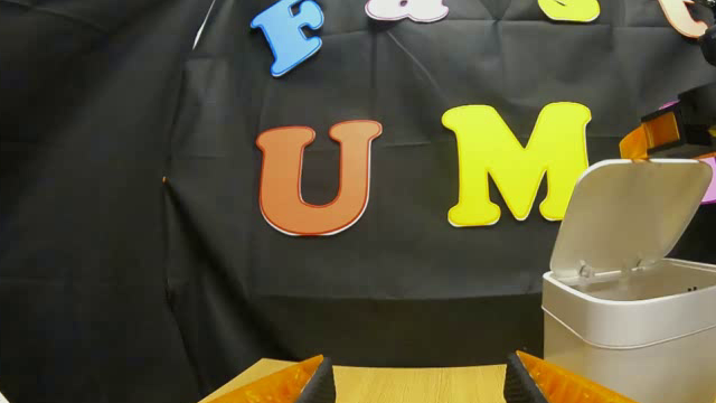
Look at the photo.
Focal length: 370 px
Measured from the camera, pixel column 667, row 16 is 57.5 cm away.
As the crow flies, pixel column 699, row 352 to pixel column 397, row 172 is 66.8 cm.
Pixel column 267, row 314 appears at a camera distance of 77.2 cm.
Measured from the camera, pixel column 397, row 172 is 77.0 cm away.
